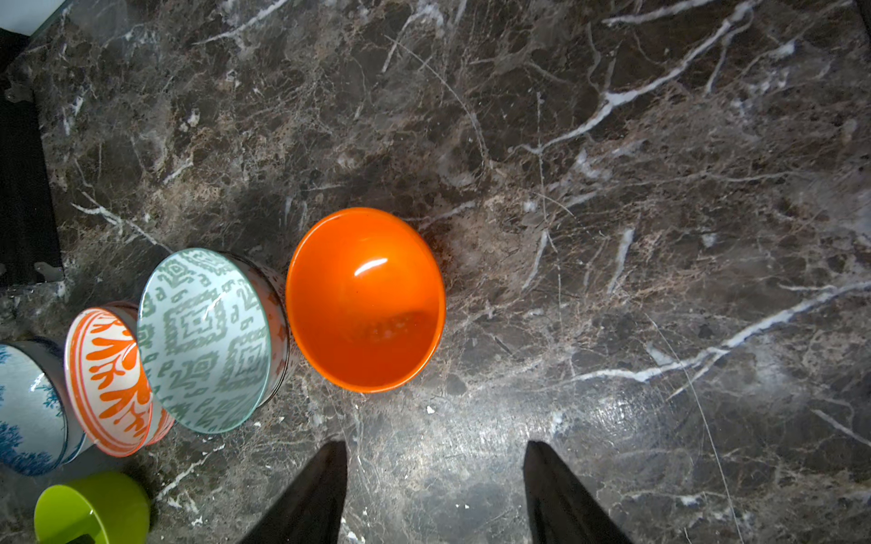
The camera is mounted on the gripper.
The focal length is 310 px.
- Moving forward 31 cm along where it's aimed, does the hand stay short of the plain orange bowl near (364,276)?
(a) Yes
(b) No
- (b)
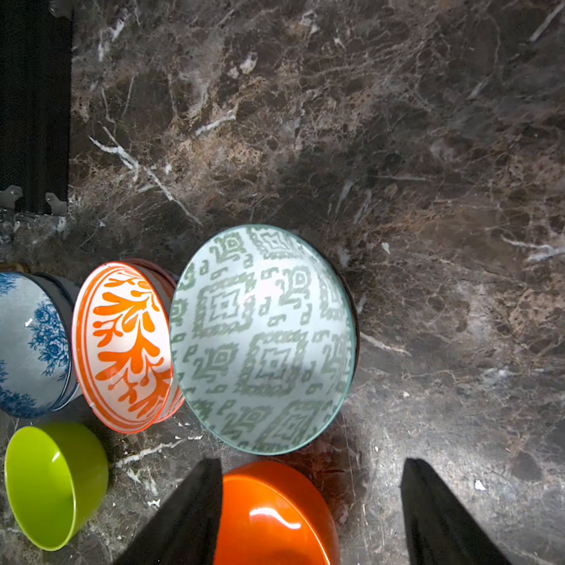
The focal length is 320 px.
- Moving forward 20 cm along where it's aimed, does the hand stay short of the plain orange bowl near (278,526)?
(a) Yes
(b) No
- (b)
